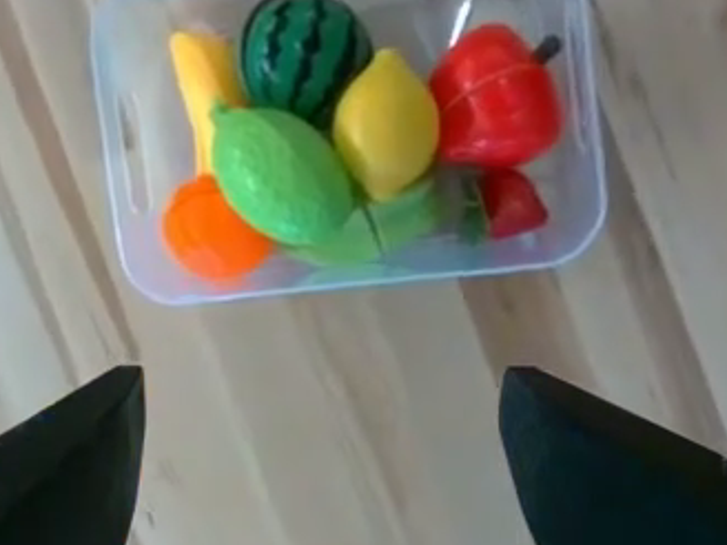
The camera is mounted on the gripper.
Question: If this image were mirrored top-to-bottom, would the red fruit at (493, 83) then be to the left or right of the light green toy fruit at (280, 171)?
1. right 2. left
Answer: 1

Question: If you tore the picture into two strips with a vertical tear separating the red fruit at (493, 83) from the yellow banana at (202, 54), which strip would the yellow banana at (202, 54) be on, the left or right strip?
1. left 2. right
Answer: 1

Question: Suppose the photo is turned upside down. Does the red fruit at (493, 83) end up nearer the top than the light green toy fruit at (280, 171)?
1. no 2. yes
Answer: 1

